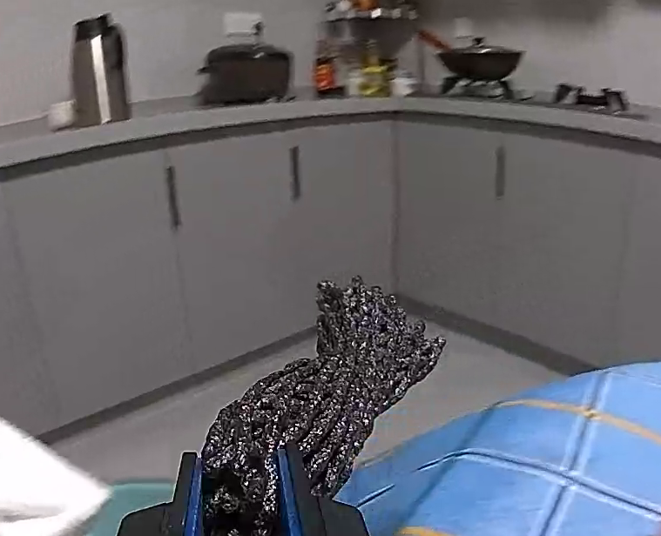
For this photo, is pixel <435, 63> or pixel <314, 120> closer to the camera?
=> It's pixel <314, 120>.
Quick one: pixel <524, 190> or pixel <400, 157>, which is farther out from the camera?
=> That would be pixel <400, 157>.
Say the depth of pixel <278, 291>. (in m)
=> It's 1.57 m away.
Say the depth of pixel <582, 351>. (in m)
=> The camera is 1.46 m from pixel <582, 351>.
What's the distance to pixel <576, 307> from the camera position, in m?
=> 1.45 m.
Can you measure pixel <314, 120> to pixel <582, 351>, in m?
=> Roughly 1.03 m in a straight line.
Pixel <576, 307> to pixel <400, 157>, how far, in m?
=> My estimate is 0.75 m.
